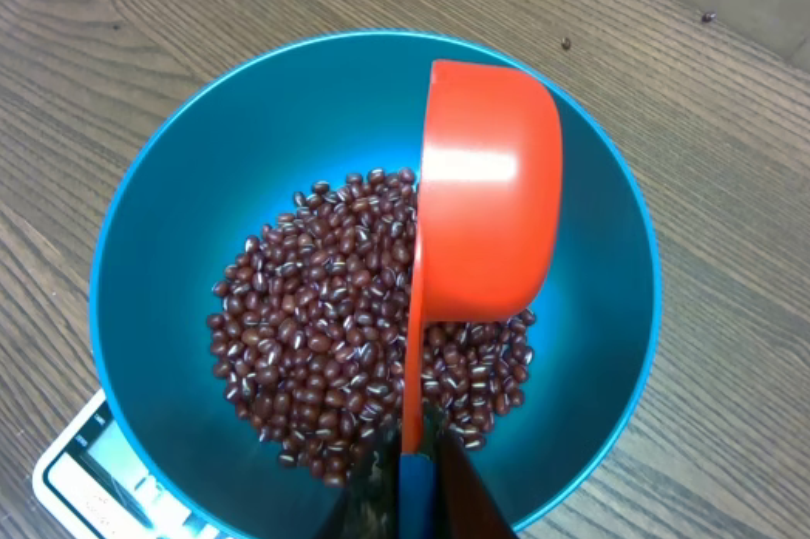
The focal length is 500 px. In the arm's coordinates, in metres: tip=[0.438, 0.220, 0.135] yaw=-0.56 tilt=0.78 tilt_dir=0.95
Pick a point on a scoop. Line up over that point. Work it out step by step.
Scoop: pixel (492, 142)
Going straight down, the gripper lands at: (410, 452)
Gap right in the image ≈ 0.011 m
Gap up in the image ≈ 0.058 m
Image right, in the arm's axes = (cos(yaw), sin(yaw)) = (cos(-0.56), sin(-0.56)) = (0.847, -0.531)
Image up, in the arm's axes = (-sin(yaw), cos(yaw)) = (0.531, 0.847)
Move = gap right · image right + gap up · image up = 0.011 · (0.847, -0.531) + 0.058 · (0.531, 0.847) = (0.040, 0.043) m
Goal = tip + move = (0.438, 0.220) + (0.040, 0.043) = (0.478, 0.263) m
Length of the move = √(0.040² + 0.043²) = 0.059 m
Lined up before moving (within 0.02 m)? 0.059 ≥ 0.02, so no
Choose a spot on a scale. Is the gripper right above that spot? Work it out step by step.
Scale: pixel (98, 488)
Going straight down, the gripper lands at: (410, 452)
Gap right in the image ≈ -0.127 m
Gap up in the image ≈ -0.016 m
Image right, in the arm's axes = (cos(yaw), sin(yaw)) = (cos(-0.56), sin(-0.56)) = (0.847, -0.531)
Image up, in the arm's axes = (-sin(yaw), cos(yaw)) = (0.531, 0.847)
Move = gap right · image right + gap up · image up = -0.127 · (0.847, -0.531) + (-0.016) · (0.531, 0.847) = (-0.116, 0.054) m
Goal = tip + move = (0.438, 0.220) + (-0.116, 0.054) = (0.322, 0.274) m
Length of the move = √((-0.116)² + 0.054²) = 0.128 m
Lined up (within 0.02 m)? 0.128 ≥ 0.02, so no
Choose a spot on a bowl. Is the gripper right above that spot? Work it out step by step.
Bowl: pixel (306, 118)
Going straight down, the gripper lands at: (410, 452)
Gap right in the image ≈ -0.045 m
Gap up in the image ≈ 0.122 m
Image right, in the arm's axes = (cos(yaw), sin(yaw)) = (cos(-0.56), sin(-0.56)) = (0.847, -0.531)
Image up, in the arm's axes = (-sin(yaw), cos(yaw)) = (0.531, 0.847)
Move = gap right · image right + gap up · image up = -0.045 · (0.847, -0.531) + 0.122 · (0.531, 0.847) = (0.027, 0.127) m
Goal = tip + move = (0.438, 0.220) + (0.027, 0.127) = (0.465, 0.347) m
Length of the move = √(0.027² + 0.127²) = 0.130 m
Lined up (within 0.02 m)? 0.130 ≥ 0.02, so no
